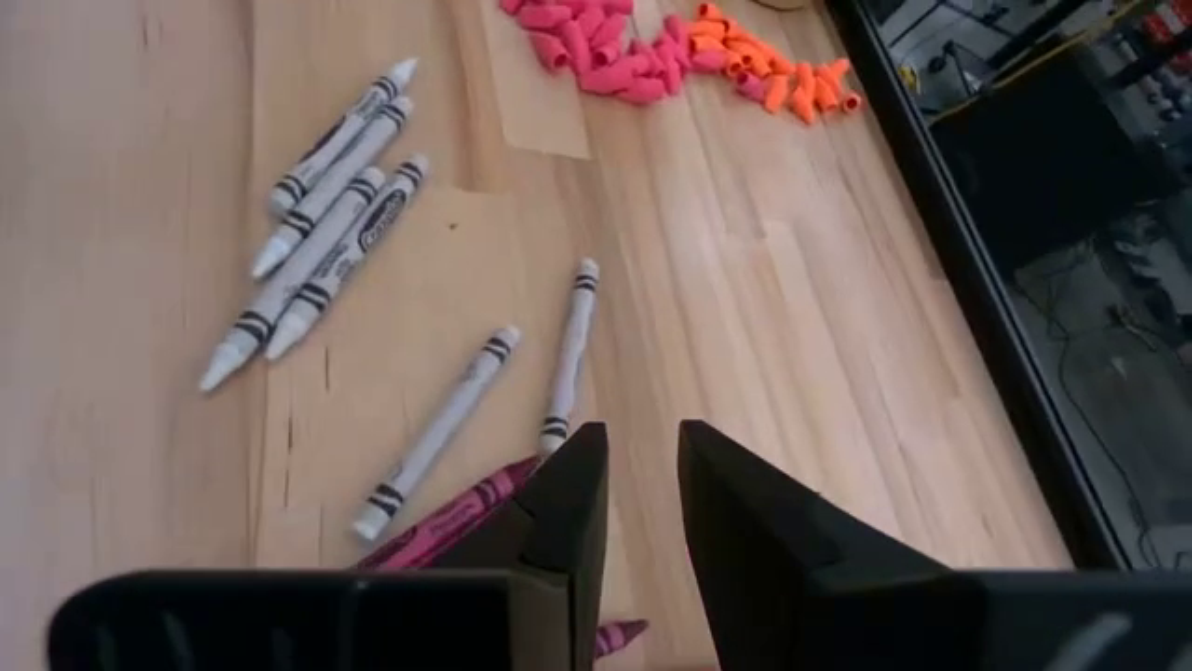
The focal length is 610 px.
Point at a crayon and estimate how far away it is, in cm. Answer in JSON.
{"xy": [399, 485], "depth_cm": 17.3}
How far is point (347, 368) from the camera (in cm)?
18.5
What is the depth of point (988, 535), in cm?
29.9
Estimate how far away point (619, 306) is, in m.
0.245
